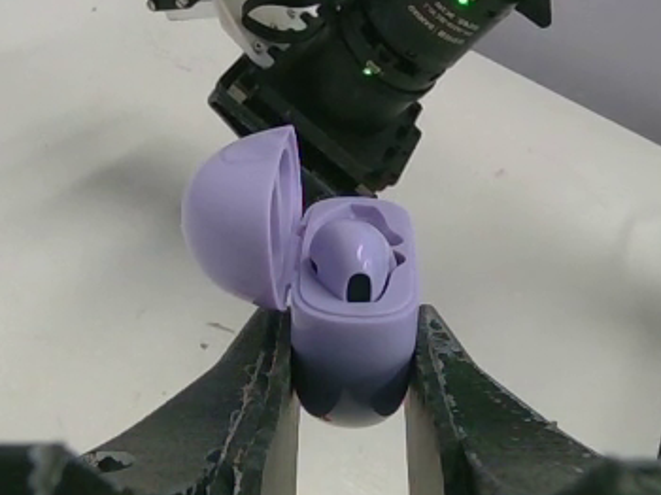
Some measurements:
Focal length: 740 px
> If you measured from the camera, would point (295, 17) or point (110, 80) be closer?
point (295, 17)
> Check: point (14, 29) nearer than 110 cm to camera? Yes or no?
Yes.
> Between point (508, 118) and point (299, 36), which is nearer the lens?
point (299, 36)
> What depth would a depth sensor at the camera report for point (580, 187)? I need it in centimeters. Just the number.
60.6
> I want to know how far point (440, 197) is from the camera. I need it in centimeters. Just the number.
53.7
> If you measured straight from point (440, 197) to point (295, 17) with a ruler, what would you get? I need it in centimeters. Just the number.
21.3
